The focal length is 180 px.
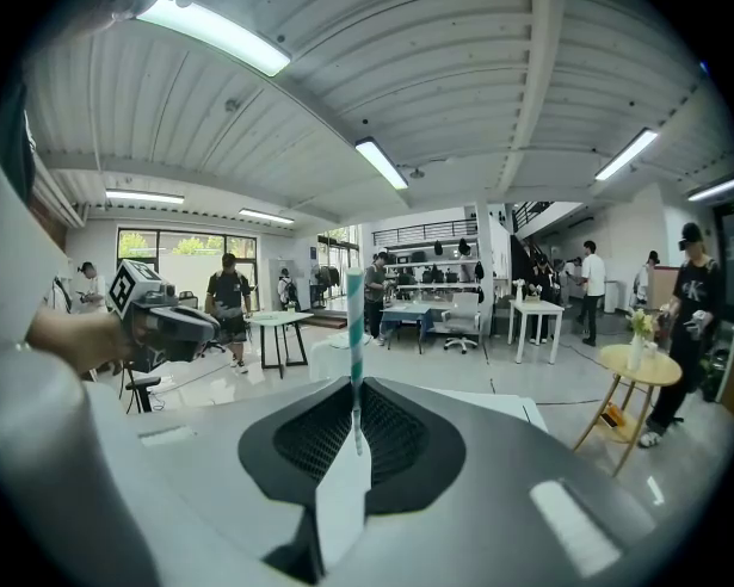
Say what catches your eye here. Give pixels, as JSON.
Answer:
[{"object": "thin teal-and-white striped straw", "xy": [355, 325]}]

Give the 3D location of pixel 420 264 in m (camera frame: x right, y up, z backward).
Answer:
(1.003, 0.545, -3.280)

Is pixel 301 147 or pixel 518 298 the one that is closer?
pixel 301 147

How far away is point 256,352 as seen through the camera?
291.9cm

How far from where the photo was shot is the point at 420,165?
2.191 metres

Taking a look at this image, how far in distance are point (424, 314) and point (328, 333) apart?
2.302m

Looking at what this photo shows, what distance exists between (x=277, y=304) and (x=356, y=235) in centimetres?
352.9

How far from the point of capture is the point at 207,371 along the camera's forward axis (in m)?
2.099

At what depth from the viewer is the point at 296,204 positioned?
329.7cm

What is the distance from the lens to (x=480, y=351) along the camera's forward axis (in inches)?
97.79

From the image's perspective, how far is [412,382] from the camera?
192.5 cm

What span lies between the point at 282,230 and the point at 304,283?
1842 millimetres

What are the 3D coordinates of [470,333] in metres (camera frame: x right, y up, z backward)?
(1.838, -0.708, -2.927)

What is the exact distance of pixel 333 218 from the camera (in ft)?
14.562

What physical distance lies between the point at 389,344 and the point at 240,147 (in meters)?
3.493

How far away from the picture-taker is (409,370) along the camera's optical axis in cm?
219.2

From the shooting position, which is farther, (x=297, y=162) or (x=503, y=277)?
(x=503, y=277)

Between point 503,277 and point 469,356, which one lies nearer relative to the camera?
point 469,356
